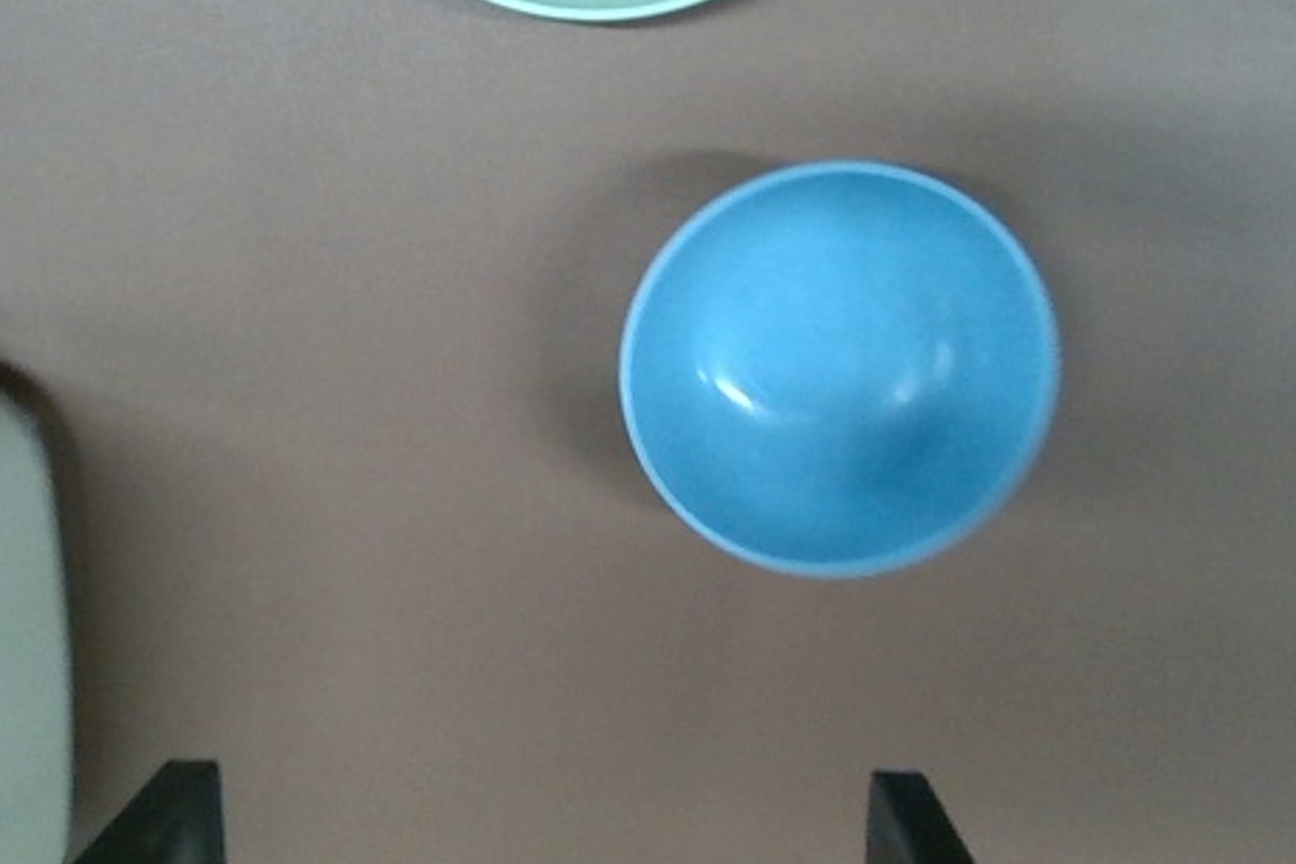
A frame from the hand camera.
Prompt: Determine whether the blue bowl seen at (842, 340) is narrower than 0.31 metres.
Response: Yes.

